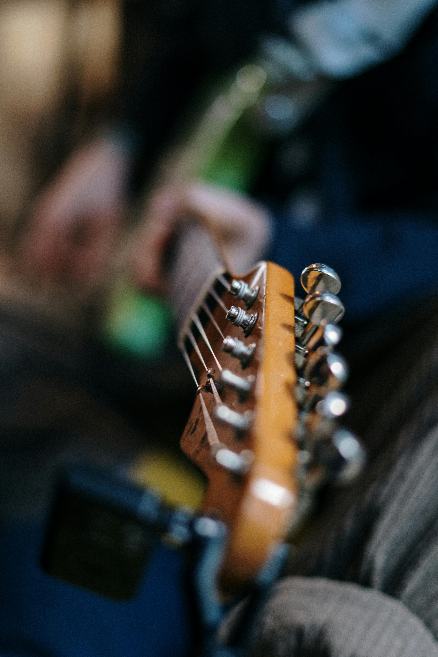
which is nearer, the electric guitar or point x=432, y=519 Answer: the electric guitar
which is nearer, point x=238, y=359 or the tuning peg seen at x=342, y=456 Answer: the tuning peg seen at x=342, y=456
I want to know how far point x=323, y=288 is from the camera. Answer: about 227 mm
